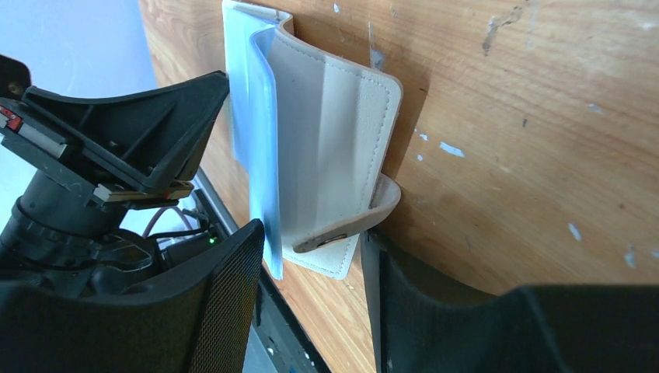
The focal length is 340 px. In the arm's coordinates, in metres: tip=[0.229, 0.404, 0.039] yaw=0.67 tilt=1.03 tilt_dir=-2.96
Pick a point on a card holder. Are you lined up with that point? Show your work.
Card holder: at (314, 102)
Where the gripper would land, going straight down: (313, 228)
Gap right in the image ≈ -0.001 m
Gap up in the image ≈ 0.055 m
Image right, in the arm's axes = (cos(yaw), sin(yaw)) = (cos(0.67), sin(0.67)) = (0.784, 0.621)
Image up, in the arm's axes = (-sin(yaw), cos(yaw)) = (-0.621, 0.784)
Move = gap right × image right + gap up × image up = -0.001 × (0.784, 0.621) + 0.055 × (-0.621, 0.784) = (-0.035, 0.042) m
New position = tip + move = (0.229, 0.404) + (-0.035, 0.042) = (0.194, 0.446) m
Distance to move = √((-0.035)² + 0.042²) = 0.055 m
Lined up (within 0.02 m)? 0.055 ≥ 0.02, so no
